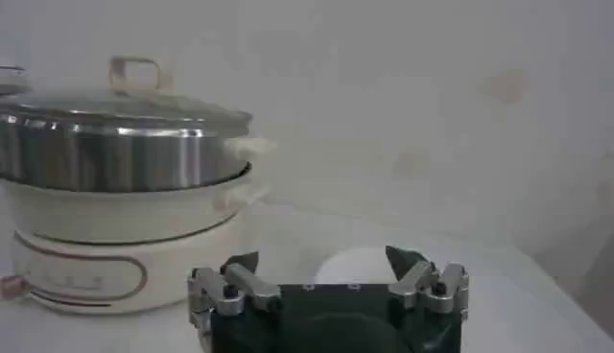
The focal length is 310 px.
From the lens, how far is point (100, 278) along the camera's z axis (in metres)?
0.331

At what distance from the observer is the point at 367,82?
0.661m

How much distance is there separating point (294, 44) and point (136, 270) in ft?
1.752

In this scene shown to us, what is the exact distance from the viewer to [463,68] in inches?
24.45

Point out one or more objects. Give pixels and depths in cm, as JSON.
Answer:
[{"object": "white plate", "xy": [359, 264], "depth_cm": 50.7}, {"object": "steamer", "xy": [115, 158], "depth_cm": 29.7}]

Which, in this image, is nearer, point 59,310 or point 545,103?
point 59,310

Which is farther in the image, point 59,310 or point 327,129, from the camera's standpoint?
point 327,129

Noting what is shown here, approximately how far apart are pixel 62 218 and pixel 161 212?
9.1 centimetres

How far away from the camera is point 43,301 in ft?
1.135

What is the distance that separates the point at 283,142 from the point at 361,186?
0.207 meters

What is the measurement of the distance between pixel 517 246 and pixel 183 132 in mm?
729

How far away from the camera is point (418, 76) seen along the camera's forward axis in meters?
0.640

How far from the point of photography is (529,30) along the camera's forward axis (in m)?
0.583

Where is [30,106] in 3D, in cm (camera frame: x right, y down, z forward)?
(-26.5, -7.0, 29.4)

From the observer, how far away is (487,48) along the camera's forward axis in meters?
0.604

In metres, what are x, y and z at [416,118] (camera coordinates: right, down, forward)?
(0.228, -0.133, 0.663)

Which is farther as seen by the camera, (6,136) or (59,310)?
(59,310)

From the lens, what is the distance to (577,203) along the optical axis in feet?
2.137
